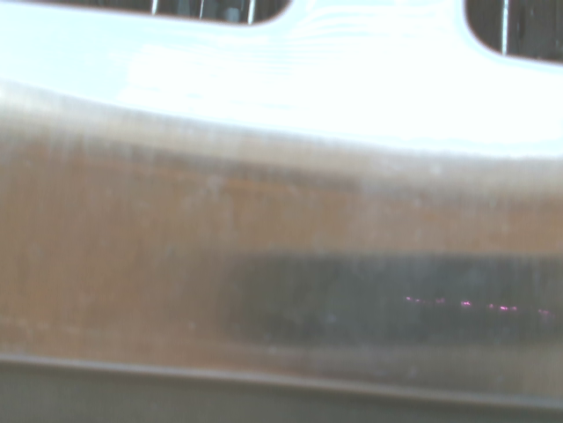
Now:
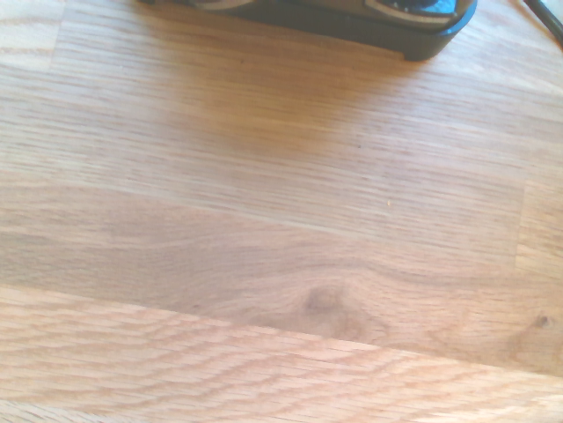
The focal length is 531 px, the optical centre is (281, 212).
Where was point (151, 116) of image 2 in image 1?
out of view
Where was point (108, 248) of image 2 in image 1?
out of view
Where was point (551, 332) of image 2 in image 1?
out of view
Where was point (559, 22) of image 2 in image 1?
out of view
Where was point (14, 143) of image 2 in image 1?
out of view
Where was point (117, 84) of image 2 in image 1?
out of view
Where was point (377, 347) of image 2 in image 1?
out of view
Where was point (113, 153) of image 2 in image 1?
out of view
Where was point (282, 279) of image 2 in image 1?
out of view
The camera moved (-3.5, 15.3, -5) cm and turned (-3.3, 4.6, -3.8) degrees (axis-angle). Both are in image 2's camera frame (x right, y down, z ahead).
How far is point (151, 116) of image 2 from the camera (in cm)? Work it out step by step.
Match in image 1: out of view, so can't triangulate
Estimated depth ≈ 25.7 cm
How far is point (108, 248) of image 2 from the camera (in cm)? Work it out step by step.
Match in image 1: out of view, so can't triangulate
Estimated depth ≈ 25.0 cm
